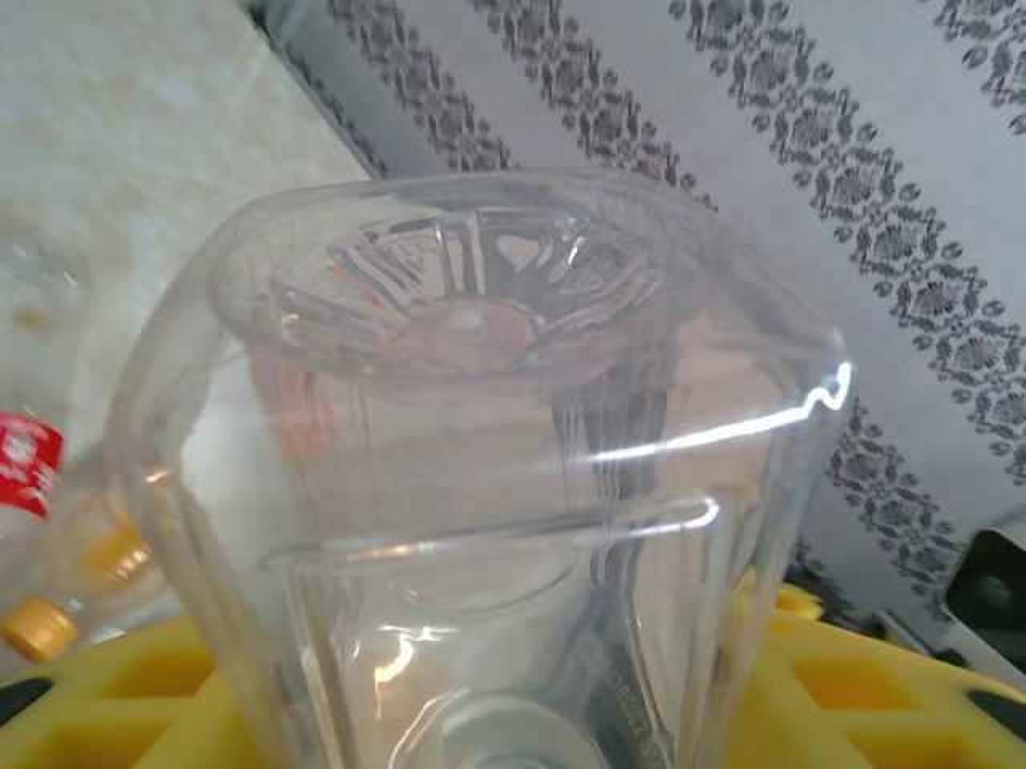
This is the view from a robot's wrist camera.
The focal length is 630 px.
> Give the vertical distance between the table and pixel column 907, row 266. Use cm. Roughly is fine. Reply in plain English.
It's 34 centimetres up.
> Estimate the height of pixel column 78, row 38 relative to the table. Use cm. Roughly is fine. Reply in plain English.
Its height is 0 centimetres.
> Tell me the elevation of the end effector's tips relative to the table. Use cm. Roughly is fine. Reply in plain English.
I'd estimate 34 centimetres.
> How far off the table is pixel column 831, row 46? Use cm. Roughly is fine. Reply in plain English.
It's 38 centimetres up.
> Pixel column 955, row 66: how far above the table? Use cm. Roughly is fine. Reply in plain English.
It's 43 centimetres up.
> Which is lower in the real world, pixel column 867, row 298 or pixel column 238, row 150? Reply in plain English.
Pixel column 238, row 150 is lower.
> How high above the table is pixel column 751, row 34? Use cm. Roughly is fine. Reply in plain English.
It's 34 centimetres up.
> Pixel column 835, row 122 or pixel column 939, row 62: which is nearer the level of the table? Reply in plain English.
It's pixel column 835, row 122.
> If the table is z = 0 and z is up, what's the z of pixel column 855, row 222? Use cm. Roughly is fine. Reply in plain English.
Its height is 32 centimetres.
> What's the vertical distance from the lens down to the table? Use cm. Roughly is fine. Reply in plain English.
It's 41 centimetres up.
